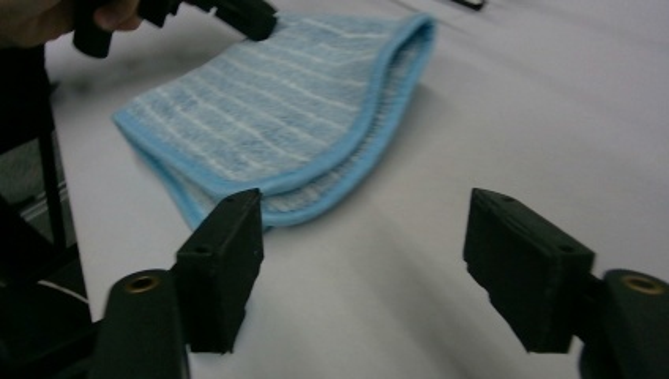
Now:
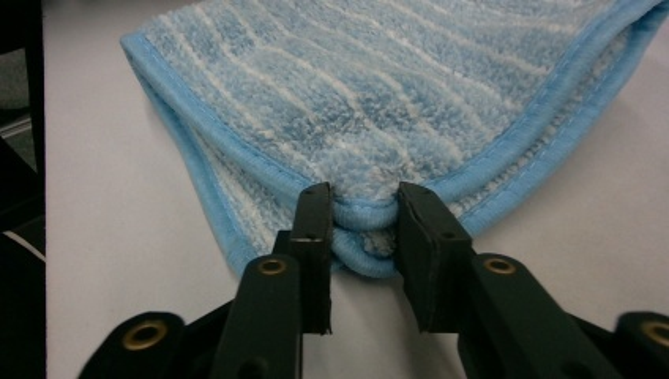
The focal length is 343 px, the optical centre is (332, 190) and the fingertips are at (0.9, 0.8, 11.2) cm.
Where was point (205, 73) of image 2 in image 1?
[165, 125]
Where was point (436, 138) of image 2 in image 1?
[312, 141]
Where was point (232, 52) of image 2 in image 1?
[183, 111]
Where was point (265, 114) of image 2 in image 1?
[204, 146]
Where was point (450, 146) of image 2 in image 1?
[321, 143]
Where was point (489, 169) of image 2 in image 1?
[347, 148]
